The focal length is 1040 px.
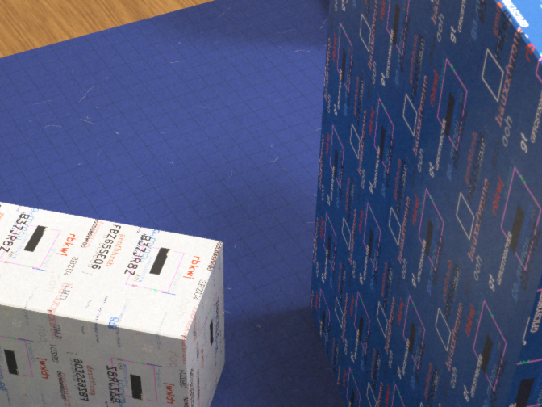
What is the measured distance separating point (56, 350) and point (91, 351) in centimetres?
1.8

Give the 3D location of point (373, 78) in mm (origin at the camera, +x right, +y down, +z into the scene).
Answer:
(41, -50, 420)

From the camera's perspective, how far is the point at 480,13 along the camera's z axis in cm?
30.6

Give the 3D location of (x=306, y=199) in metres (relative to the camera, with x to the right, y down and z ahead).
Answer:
(0.023, -0.003, 0.672)

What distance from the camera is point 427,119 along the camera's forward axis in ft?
1.192

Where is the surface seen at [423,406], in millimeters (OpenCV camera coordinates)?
(61, 81, 415)

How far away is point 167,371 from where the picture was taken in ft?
1.574

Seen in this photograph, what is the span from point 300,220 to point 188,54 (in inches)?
7.88

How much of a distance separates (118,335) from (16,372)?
2.75 inches

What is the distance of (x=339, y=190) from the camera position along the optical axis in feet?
1.631

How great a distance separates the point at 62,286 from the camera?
484mm

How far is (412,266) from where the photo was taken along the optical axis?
1.323 ft

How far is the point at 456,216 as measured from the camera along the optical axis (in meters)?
0.348

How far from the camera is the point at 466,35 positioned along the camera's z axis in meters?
0.319

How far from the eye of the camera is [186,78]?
0.768m

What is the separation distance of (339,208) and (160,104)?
276 mm

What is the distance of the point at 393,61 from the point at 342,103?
82 millimetres
